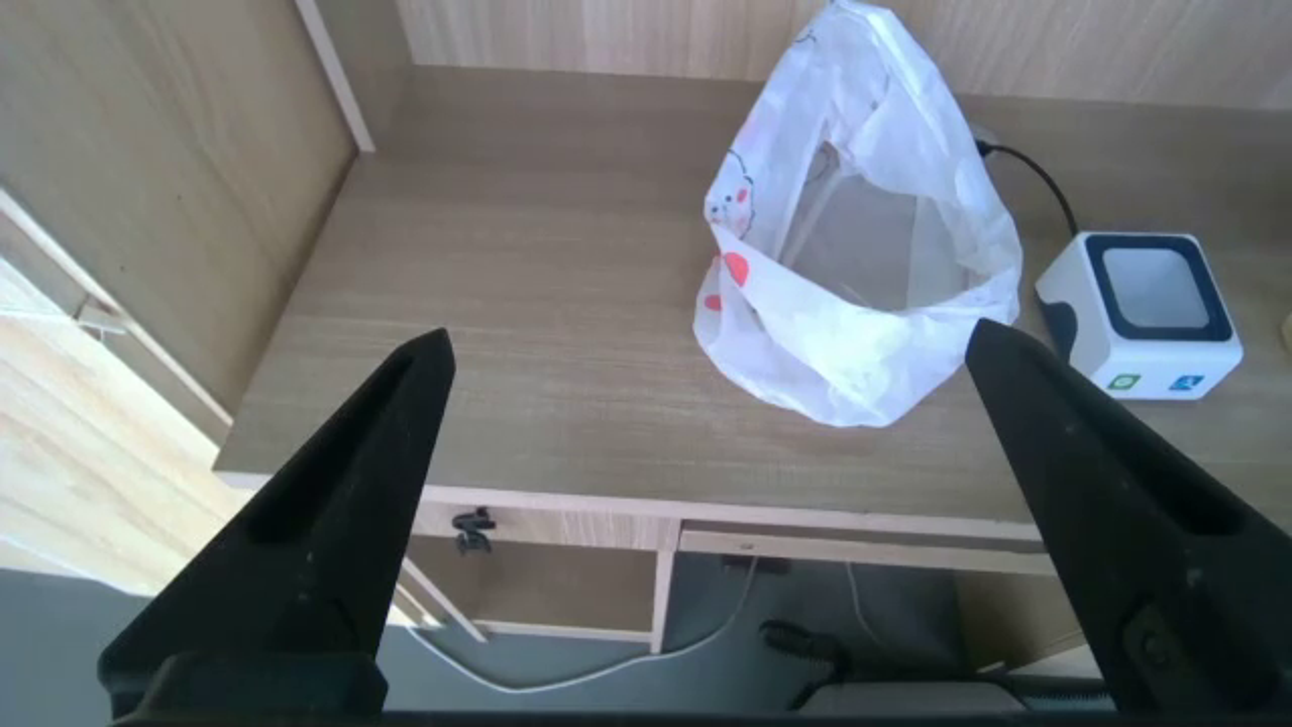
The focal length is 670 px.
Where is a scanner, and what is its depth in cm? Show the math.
Pixel: (1141, 303)
Endpoints: (1137, 398), (1141, 232)
Apparent span = √((1141 - 1137)² + (398 - 232)²) = 166 px
Real span ≈ 12.0 cm
Depth = focal length × real span / apparent span = 670 × 12.0 / 166 = 48.4 cm
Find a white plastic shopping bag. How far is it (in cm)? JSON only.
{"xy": [858, 223], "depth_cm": 57.0}
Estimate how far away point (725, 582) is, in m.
1.10
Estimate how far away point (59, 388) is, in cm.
45.0
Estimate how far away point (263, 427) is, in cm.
45.8
